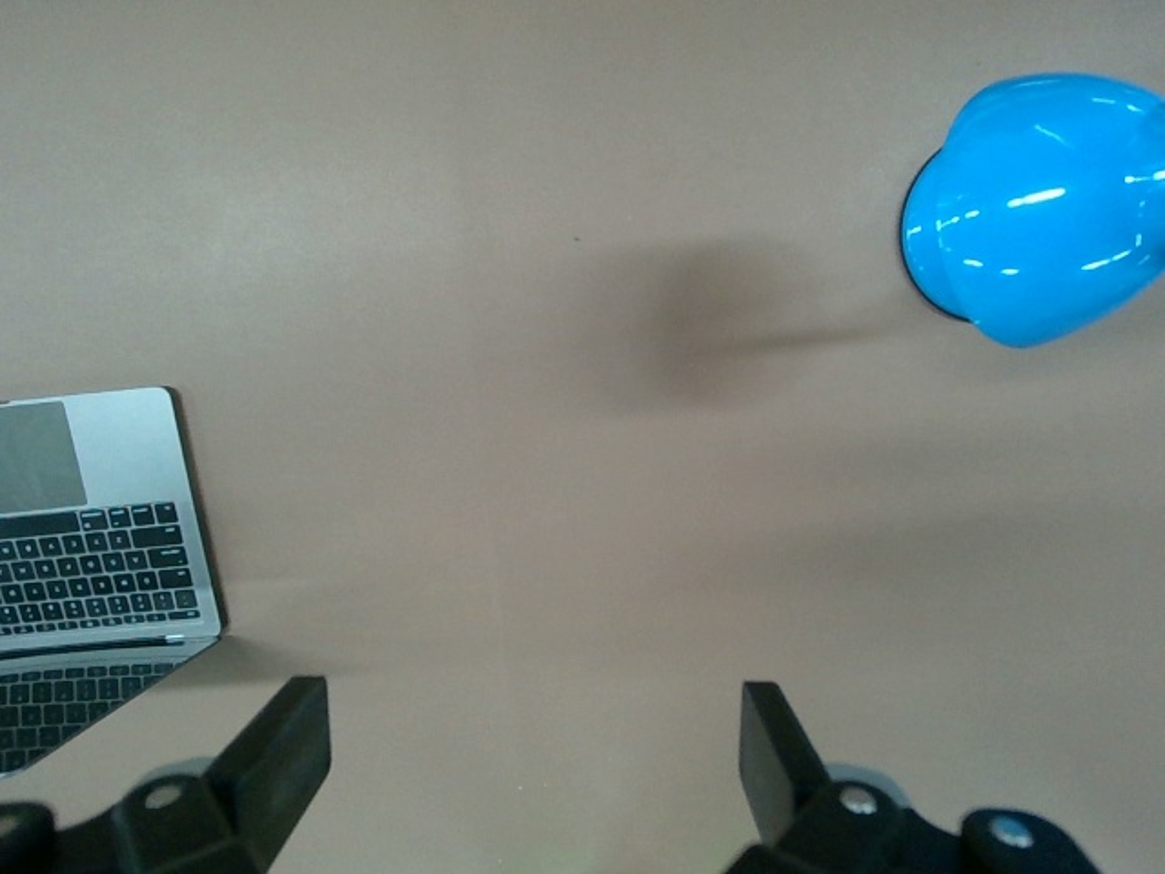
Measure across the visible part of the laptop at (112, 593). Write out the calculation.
Actual span ≈ 23.8 cm
Endpoints: (112, 392), (112, 709)
Span in the image = 709 − 392 = 317 px
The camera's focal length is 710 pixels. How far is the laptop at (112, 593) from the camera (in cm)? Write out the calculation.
Distance = focal length × actual span / span in the image = 710 × 23.8 / 317 = 53.3 cm
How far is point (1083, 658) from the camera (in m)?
0.586
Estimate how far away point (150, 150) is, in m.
0.518
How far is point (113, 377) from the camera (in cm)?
55.0
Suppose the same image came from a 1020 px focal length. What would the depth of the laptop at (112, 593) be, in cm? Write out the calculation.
Distance = focal length × actual span / span in the image = 1020 × 23.8 / 317 = 76.6 cm
